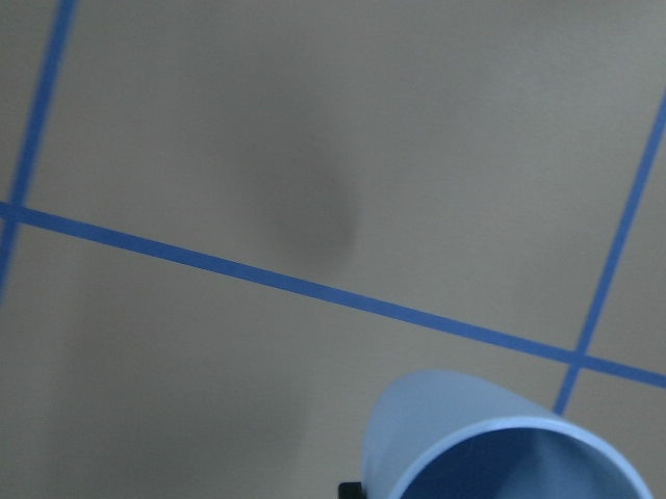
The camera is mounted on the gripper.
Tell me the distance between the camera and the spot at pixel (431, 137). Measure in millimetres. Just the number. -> 323
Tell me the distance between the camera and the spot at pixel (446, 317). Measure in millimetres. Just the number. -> 342
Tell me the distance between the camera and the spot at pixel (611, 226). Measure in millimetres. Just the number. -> 348
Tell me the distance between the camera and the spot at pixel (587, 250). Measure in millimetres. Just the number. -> 349
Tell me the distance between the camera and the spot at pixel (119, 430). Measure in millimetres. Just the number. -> 324
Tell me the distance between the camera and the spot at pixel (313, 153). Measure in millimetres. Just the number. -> 314
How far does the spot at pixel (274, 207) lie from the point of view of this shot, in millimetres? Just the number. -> 316
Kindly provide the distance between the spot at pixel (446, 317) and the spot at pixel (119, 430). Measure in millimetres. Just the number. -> 236
